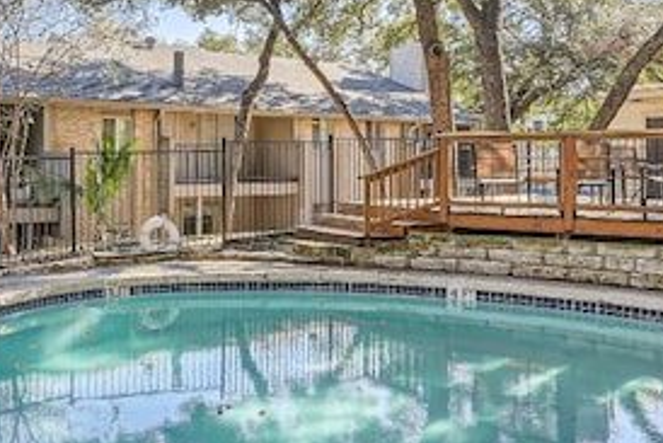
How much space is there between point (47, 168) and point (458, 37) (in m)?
11.6

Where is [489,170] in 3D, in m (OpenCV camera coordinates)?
(2.12, -0.75, 11.93)

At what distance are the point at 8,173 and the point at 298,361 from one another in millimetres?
8254

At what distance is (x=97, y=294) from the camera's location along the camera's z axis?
32.2ft

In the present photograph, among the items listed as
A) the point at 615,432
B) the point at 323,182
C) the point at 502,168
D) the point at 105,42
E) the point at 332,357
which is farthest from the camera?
the point at 323,182

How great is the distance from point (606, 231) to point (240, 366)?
4.98 meters

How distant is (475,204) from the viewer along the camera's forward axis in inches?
450

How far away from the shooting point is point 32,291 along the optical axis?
907cm

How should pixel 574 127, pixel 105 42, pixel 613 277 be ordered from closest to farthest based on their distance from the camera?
pixel 613 277, pixel 105 42, pixel 574 127

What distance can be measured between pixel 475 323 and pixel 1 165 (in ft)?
25.0

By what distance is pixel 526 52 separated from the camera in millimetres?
21796

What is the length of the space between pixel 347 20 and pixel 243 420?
11.6 meters

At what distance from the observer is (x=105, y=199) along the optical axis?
12.8 meters

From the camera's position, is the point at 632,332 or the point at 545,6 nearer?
the point at 632,332

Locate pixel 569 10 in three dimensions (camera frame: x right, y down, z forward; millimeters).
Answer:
(5797, -5346, 21445)

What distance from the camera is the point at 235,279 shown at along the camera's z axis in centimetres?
1074

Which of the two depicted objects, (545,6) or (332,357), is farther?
(545,6)

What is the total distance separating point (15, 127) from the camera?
12531 mm

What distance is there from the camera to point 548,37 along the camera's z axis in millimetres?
21651

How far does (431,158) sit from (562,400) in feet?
16.4

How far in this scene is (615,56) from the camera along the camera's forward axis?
851 inches

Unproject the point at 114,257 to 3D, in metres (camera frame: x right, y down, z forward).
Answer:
(-3.17, 0.55, 11.43)

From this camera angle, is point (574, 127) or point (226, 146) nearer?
point (226, 146)
